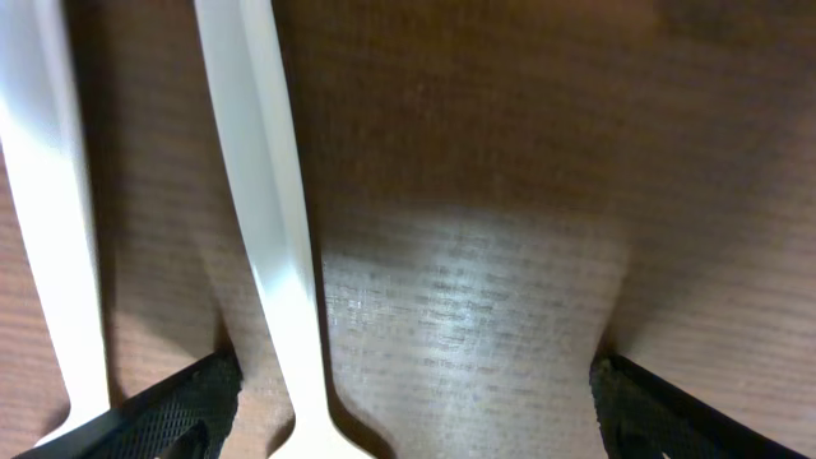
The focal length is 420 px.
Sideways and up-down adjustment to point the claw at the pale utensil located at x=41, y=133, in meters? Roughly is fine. Left 0.06 m / up 0.06 m
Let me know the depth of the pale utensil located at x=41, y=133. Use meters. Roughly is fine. 0.07 m
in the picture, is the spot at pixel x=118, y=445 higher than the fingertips No
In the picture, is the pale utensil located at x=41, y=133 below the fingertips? No
